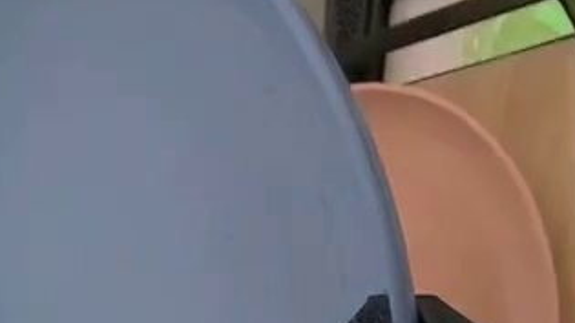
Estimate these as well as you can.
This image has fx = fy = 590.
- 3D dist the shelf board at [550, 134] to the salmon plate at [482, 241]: 3.9 cm
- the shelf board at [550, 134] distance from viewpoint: 17.5 cm
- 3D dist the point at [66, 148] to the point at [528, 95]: 13.7 cm
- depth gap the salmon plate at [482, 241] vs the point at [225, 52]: 5.6 cm
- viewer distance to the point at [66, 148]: 15.5 cm
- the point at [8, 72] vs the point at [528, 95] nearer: the point at [8, 72]
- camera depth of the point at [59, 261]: 16.3 cm
